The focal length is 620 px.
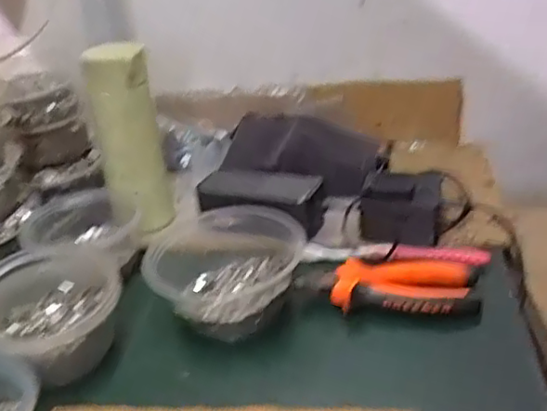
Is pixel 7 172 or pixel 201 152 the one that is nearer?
pixel 7 172

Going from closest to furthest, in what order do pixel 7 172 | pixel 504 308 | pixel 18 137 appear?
1. pixel 504 308
2. pixel 7 172
3. pixel 18 137

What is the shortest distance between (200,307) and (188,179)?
0.30 m

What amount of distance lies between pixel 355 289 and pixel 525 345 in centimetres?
13.7

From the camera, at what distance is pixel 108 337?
511 millimetres

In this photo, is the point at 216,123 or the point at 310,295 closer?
the point at 310,295

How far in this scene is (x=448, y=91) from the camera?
74.3 cm

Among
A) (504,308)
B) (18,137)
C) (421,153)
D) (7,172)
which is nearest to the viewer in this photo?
(504,308)

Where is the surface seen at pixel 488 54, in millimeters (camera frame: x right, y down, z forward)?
(251, -177, 736)

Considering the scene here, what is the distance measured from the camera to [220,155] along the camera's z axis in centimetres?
82.0

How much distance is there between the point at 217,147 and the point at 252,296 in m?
0.36

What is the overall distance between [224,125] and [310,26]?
0.17 m

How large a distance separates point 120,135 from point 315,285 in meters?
0.25

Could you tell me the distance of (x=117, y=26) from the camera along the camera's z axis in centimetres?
73.8

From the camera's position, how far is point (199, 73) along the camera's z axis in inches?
36.16

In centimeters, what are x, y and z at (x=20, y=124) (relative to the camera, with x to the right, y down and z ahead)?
(-27.0, -8.7, 66.2)

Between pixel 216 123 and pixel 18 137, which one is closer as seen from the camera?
pixel 18 137

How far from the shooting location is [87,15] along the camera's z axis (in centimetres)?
68.7

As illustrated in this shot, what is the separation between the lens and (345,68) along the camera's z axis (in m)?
0.87

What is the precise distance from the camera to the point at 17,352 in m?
0.45

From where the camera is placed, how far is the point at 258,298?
495 millimetres

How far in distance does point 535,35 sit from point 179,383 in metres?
0.52

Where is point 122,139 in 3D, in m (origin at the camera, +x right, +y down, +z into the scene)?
(-0.154, -0.066, 0.631)
